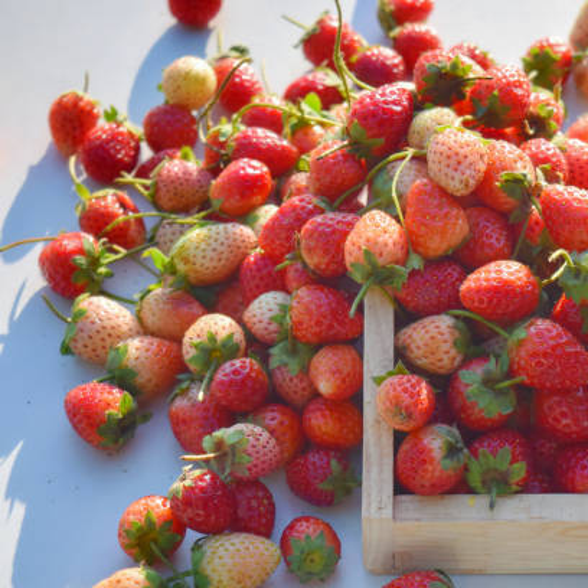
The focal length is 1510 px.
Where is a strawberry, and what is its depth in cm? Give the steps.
Position in the image: (211, 252)
Endpoints: (165, 271), (254, 235)
Size in pixels = sqrt((254 - 165)**2 + (271 - 235)**2) = 96 px
Real size ~ 4.1 cm
Distance from the camera = focal length * real size / size in pixels = 1510 * 4.1 / 96 = 64.5 cm
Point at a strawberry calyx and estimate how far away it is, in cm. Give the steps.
Position in the image: (495, 473)
Endpoints: (466, 471), (523, 476)
Size in pixels = sqrt((523 - 466)**2 + (476 - 471)**2) = 57 px
Real size ~ 2.2 cm
Distance from the camera = focal length * real size / size in pixels = 1510 * 2.2 / 57 = 58.3 cm
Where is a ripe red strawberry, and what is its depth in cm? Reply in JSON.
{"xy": [549, 358], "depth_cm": 56.7}
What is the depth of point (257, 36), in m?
0.810
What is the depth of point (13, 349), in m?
0.671
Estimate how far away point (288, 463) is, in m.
0.622
